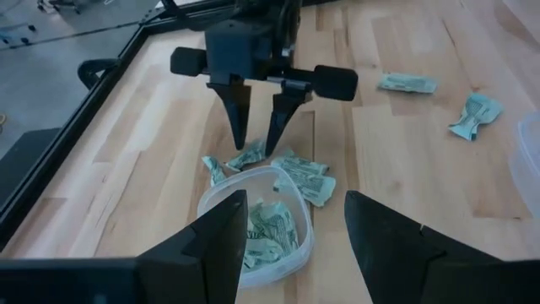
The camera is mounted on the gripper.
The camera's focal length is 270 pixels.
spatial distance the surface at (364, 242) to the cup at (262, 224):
0.15 meters.
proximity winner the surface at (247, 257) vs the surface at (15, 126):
The surface at (247, 257).
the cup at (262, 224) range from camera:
0.23 meters.
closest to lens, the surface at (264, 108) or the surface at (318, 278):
The surface at (318, 278).
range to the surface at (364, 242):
0.09 meters.
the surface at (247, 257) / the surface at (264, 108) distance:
0.20 meters.
